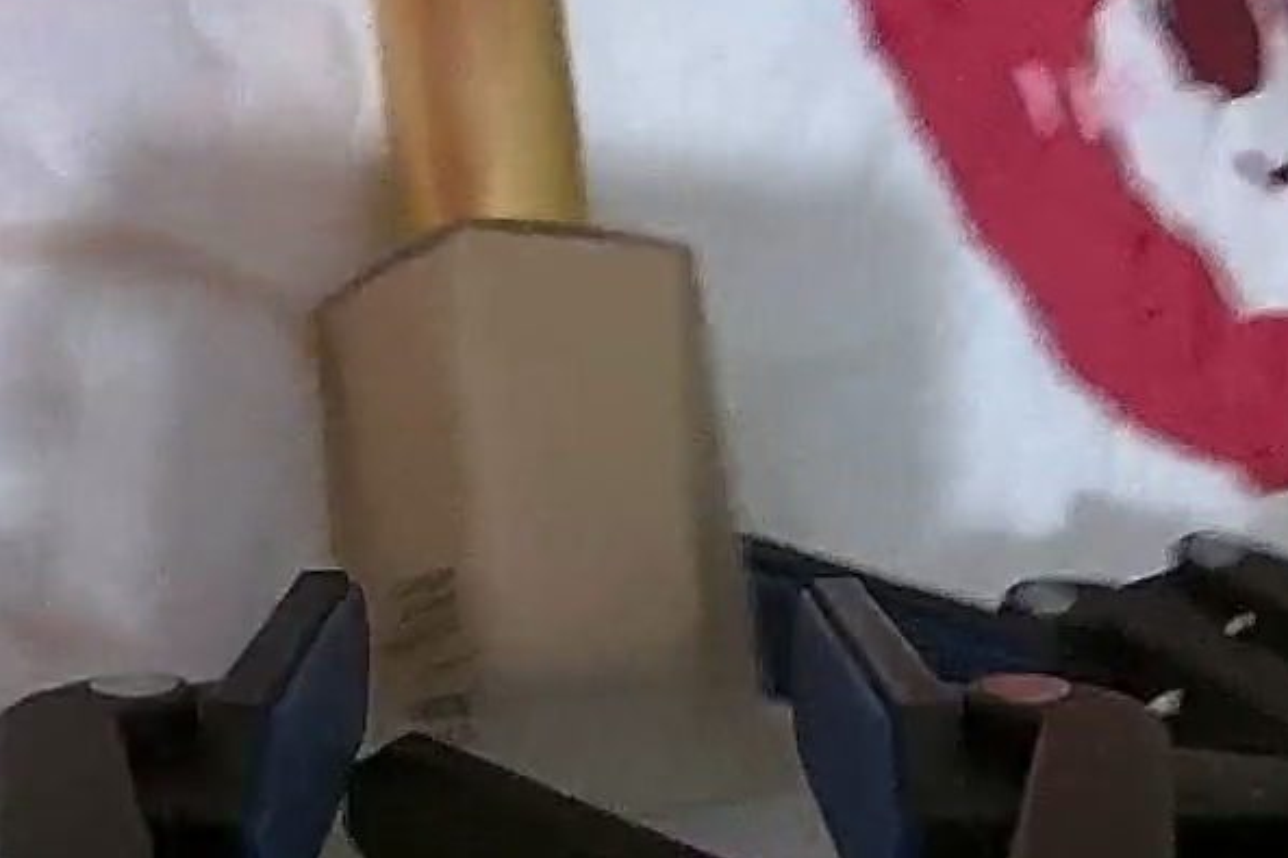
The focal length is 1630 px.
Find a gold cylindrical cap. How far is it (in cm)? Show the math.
Location: (474, 90)
Edges: (380, 73), (565, 50)
Size in the image = √((565 - 380)² + (73 - 50)²) = 186 px
True size ≈ 2.2 cm
Depth = focal length · true size / size in the image = 1630 · 2.2 / 186 = 19.3 cm
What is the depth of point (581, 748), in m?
0.15
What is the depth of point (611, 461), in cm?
16.5
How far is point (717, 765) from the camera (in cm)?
16.1
